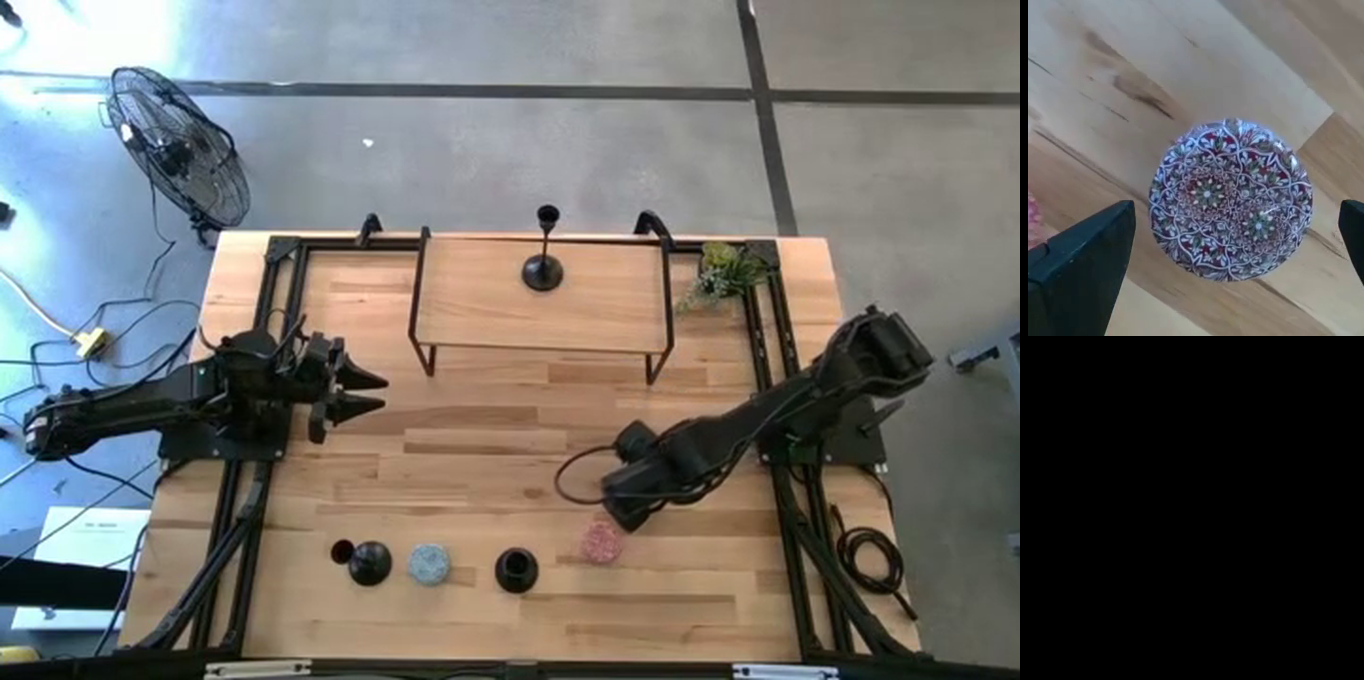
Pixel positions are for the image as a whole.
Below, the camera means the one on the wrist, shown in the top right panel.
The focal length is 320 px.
What 3D move, in the hand's own frame, puts the fingertips on the patterned tin at x=1229, y=198? Answer: left by 0.5 cm, up by 0.1 cm, forward by 0.8 cm
